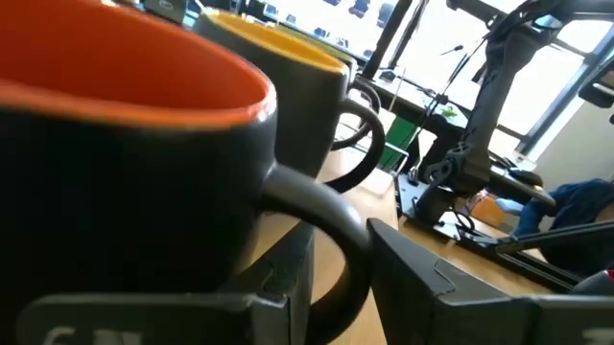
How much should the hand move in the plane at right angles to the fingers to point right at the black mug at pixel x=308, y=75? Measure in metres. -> Left 0.011 metres, then up 0.050 metres
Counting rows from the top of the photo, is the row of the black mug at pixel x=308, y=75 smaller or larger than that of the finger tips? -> Smaller
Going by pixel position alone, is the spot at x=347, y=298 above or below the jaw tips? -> Below
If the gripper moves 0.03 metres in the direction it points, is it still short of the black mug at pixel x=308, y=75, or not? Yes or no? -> Yes
